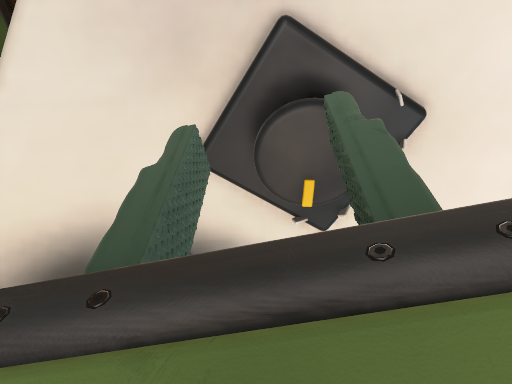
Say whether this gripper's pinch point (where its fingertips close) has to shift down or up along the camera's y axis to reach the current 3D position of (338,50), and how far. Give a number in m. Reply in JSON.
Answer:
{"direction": "up", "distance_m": 0.051}

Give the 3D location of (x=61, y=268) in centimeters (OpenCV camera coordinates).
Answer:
(-15.0, 5.9, 31.7)

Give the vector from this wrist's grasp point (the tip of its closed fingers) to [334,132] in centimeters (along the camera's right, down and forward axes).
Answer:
(2.5, 0.4, -3.2)

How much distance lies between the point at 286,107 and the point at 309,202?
5.7cm

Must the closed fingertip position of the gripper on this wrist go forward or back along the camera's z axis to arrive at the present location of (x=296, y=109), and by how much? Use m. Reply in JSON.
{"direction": "forward", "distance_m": 0.029}

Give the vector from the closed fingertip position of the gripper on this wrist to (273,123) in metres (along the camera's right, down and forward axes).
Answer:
(0.005, -0.010, 0.033)

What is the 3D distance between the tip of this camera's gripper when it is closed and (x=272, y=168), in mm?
48

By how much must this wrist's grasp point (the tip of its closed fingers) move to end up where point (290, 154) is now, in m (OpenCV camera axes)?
(0.015, 0.005, 0.041)

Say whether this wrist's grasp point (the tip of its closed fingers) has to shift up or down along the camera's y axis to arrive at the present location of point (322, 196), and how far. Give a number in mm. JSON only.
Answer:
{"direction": "down", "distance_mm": 28}

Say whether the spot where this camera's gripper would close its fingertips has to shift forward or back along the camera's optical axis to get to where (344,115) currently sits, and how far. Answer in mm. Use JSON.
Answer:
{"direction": "back", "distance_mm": 35}

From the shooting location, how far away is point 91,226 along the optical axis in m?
0.297

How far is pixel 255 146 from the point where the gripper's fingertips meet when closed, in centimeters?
4.2

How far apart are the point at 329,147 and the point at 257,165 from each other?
0.041 metres

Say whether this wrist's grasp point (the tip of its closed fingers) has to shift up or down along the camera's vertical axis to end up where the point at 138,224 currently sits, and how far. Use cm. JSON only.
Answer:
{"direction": "down", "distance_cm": 3.5}

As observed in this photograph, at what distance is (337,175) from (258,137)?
49 mm

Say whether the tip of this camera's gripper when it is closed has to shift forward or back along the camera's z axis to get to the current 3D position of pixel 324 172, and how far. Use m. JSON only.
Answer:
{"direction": "forward", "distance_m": 0.046}

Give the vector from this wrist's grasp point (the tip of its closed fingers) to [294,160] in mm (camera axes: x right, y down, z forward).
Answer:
(17, 8, 43)

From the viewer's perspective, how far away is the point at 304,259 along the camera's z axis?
7.1 centimetres

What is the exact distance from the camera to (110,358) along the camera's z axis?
0.202ft

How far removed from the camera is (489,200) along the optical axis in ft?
0.916
